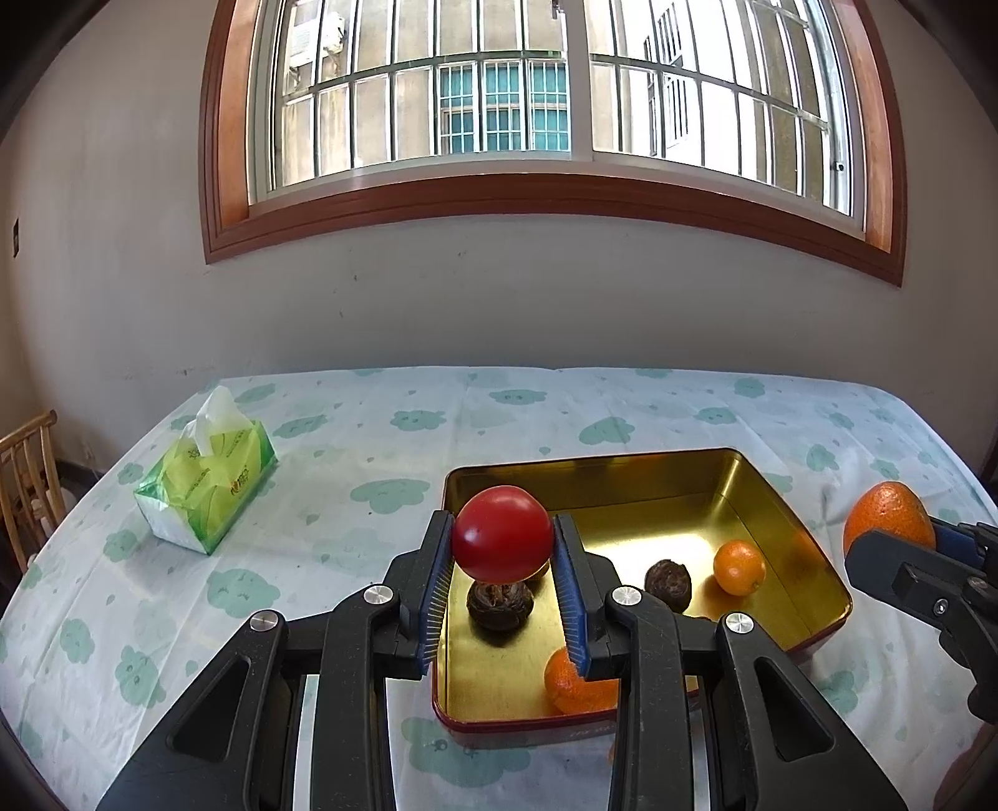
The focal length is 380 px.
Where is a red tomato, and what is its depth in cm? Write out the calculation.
Position in the image: (504, 533)
Edges: (466, 572), (537, 501)
Size in the image = √((537 − 466)² + (572 − 501)²) = 100 px
Actual size ≈ 3.0 cm
Distance = focal length × actual size / size in the image = 380 × 3.0 / 100 = 11.4 cm
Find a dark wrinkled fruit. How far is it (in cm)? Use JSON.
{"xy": [667, 578], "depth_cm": 20.5}
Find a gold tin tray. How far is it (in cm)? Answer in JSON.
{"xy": [639, 511], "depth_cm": 29.0}
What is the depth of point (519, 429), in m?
0.40
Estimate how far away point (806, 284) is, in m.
0.53
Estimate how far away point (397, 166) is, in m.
0.61
